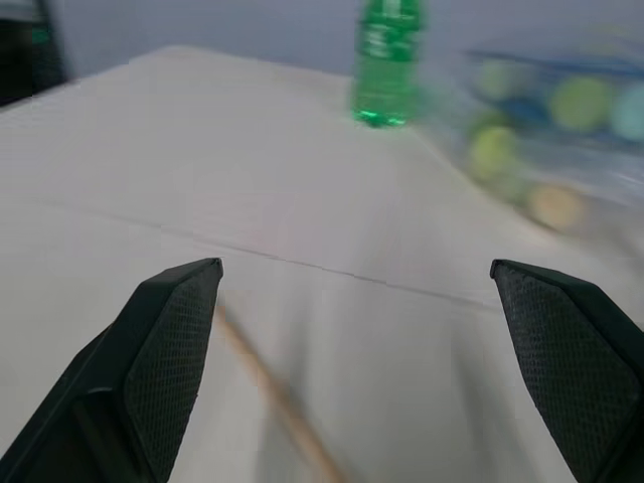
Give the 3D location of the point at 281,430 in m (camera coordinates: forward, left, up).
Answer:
(0.159, 0.016, -0.075)

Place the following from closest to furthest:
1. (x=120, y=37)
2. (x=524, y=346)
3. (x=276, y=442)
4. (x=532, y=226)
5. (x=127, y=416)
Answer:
(x=127, y=416) < (x=524, y=346) < (x=276, y=442) < (x=532, y=226) < (x=120, y=37)

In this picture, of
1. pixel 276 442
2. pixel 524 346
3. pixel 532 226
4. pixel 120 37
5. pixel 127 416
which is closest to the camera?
pixel 127 416

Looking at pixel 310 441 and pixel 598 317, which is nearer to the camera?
pixel 598 317

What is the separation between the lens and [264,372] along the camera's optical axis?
7.00 inches

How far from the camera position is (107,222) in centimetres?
24.8

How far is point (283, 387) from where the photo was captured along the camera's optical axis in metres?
0.173

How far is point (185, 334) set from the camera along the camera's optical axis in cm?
7.7

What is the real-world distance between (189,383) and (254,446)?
0.089m

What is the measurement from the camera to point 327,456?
0.153 m

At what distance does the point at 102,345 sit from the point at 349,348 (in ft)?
0.472

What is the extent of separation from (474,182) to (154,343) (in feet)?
1.095

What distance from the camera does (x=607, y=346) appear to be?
0.206 ft

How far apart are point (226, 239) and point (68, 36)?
0.904 m

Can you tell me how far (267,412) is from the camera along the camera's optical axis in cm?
16.4

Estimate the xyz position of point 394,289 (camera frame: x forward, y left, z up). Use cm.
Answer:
(22.9, -4.2, -2.6)

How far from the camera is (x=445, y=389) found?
178mm

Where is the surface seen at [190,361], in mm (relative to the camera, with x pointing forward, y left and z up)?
(80, 26, -24)

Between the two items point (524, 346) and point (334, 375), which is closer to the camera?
point (524, 346)

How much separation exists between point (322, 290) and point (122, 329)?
0.531ft

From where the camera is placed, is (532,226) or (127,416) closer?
(127,416)

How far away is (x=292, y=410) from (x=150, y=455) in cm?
11.0

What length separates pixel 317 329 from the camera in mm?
201
